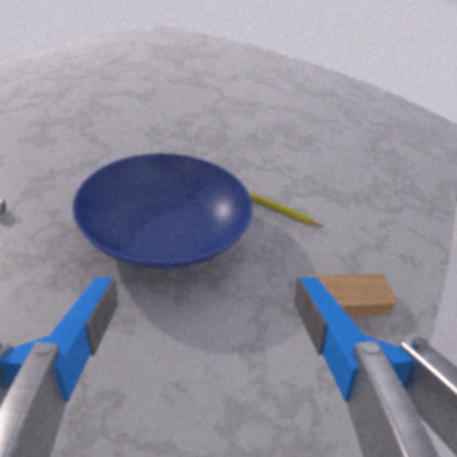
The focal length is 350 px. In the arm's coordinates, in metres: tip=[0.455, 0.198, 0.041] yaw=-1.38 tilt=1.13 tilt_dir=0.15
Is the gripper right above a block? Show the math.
Block: at (359, 293)
Going straight down, the gripper lands at: (189, 404)
Error right in the picture ≈ 0.136 m
Error up in the picture ≈ 0.085 m
Picture right, in the arm's axes = (cos(yaw), sin(yaw)) = (cos(-1.38), sin(-1.38)) = (0.190, -0.982)
Picture up, in the arm's axes = (-sin(yaw), cos(yaw)) = (0.982, 0.190)
Move = error right × picture right + error up × picture up = 0.136 × (0.190, -0.982) + 0.085 × (0.982, 0.190) = (0.109, -0.117) m
New position = tip + move = (0.455, 0.198) + (0.109, -0.117) = (0.564, 0.081) m
Distance to move = √(0.109² + (-0.117)²) = 0.160 m
Lined up (within 0.02 m)? 0.160 ≥ 0.02, so no
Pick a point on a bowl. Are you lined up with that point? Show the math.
Bowl: at (161, 210)
Going straight down, the gripper lands at: (189, 404)
Error right in the picture ≈ -0.033 m
Error up in the picture ≈ 0.188 m
Picture right, in the arm's axes = (cos(yaw), sin(yaw)) = (cos(-1.38), sin(-1.38)) = (0.190, -0.982)
Picture up, in the arm's axes = (-sin(yaw), cos(yaw)) = (0.982, 0.190)
Move = error right × picture right + error up × picture up = -0.033 × (0.190, -0.982) + 0.188 × (0.982, 0.190) = (0.178, 0.068) m
New position = tip + move = (0.455, 0.198) + (0.178, 0.068) = (0.633, 0.266) m
Distance to move = √(0.178² + 0.068²) = 0.191 m
Lined up (within 0.02 m)? 0.191 ≥ 0.02, so no
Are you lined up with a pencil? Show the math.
Pencil: at (283, 209)
Going straight down, the gripper lands at: (189, 404)
Error right in the picture ≈ 0.091 m
Error up in the picture ≈ 0.201 m
Picture right, in the arm's axes = (cos(yaw), sin(yaw)) = (cos(-1.38), sin(-1.38)) = (0.190, -0.982)
Picture up, in the arm's axes = (-sin(yaw), cos(yaw)) = (0.982, 0.190)
Move = error right × picture right + error up × picture up = 0.091 × (0.190, -0.982) + 0.201 × (0.982, 0.190) = (0.215, -0.051) m
New position = tip + move = (0.455, 0.198) + (0.215, -0.051) = (0.670, 0.147) m
Distance to move = √(0.215² + (-0.051)²) = 0.221 m
Lined up (within 0.02 m)? 0.221 ≥ 0.02, so no
